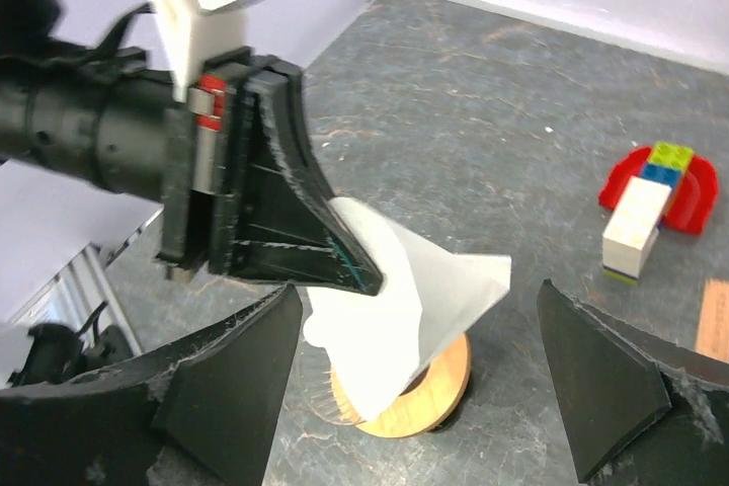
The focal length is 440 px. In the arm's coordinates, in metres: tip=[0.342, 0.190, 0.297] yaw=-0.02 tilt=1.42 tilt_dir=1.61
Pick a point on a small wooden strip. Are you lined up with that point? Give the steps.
Small wooden strip: at (718, 319)
Spot straight below the gripper: (531, 417)
Error right in the picture ≈ 0.164 m
Error up in the picture ≈ 0.066 m
Picture right, in the arm's axes = (cos(yaw), sin(yaw)) = (cos(-0.02), sin(-0.02)) = (1.000, -0.020)
Picture up, in the arm's axes = (-sin(yaw), cos(yaw)) = (0.020, 1.000)
Move = error right · picture right + error up · picture up = 0.164 · (1.000, -0.020) + 0.066 · (0.020, 1.000) = (0.165, 0.063) m
Target = tip + move = (0.342, 0.190) + (0.165, 0.063) = (0.507, 0.253) m
Distance to move = √(0.165² + 0.063²) = 0.177 m
Lined up (within 0.02 m)? 0.177 ≥ 0.02, so no
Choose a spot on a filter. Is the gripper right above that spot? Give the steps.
Filter: at (431, 305)
Spot straight below the gripper: (531, 417)
Error right in the picture ≈ -0.010 m
Error up in the picture ≈ 0.014 m
Picture right, in the arm's axes = (cos(yaw), sin(yaw)) = (cos(-0.02), sin(-0.02)) = (1.000, -0.020)
Picture up, in the arm's axes = (-sin(yaw), cos(yaw)) = (0.020, 1.000)
Move = error right · picture right + error up · picture up = -0.010 · (1.000, -0.020) + 0.014 · (0.020, 1.000) = (-0.010, 0.014) m
Target = tip + move = (0.342, 0.190) + (-0.010, 0.014) = (0.332, 0.204) m
Distance to move = √((-0.010)² + 0.014²) = 0.017 m
Lined up (within 0.02 m)? 0.017 < 0.02, so yes
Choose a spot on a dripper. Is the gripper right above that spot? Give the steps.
Dripper: at (442, 389)
Spot straight below the gripper: (531, 417)
Error right in the picture ≈ -0.052 m
Error up in the picture ≈ 0.010 m
Picture right, in the arm's axes = (cos(yaw), sin(yaw)) = (cos(-0.02), sin(-0.02)) = (1.000, -0.020)
Picture up, in the arm's axes = (-sin(yaw), cos(yaw)) = (0.020, 1.000)
Move = error right · picture right + error up · picture up = -0.052 · (1.000, -0.020) + 0.010 · (0.020, 1.000) = (-0.052, 0.011) m
Target = tip + move = (0.342, 0.190) + (-0.052, 0.011) = (0.290, 0.201) m
Distance to move = √((-0.052)² + 0.011²) = 0.053 m
Lined up (within 0.02 m)? 0.053 ≥ 0.02, so no
